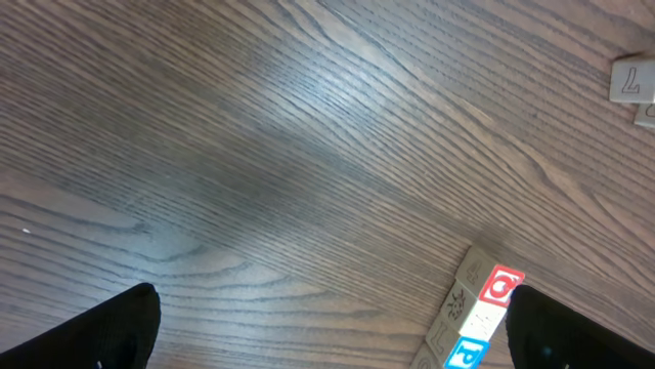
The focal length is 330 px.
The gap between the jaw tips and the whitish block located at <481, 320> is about 7.8 inches.
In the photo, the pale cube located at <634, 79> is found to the right of the gripper.
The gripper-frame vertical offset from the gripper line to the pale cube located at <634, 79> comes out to 1.5 inches up.
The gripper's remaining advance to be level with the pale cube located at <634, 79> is 6.6 inches.
